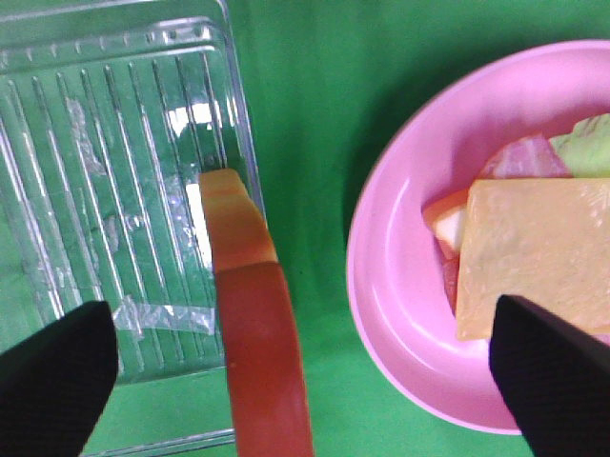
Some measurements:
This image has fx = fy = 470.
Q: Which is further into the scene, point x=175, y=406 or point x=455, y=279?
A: point x=175, y=406
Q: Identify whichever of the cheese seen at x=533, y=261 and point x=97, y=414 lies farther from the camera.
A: the cheese seen at x=533, y=261
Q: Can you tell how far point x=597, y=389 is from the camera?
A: 8.3cm
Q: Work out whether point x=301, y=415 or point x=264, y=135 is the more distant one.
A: point x=264, y=135
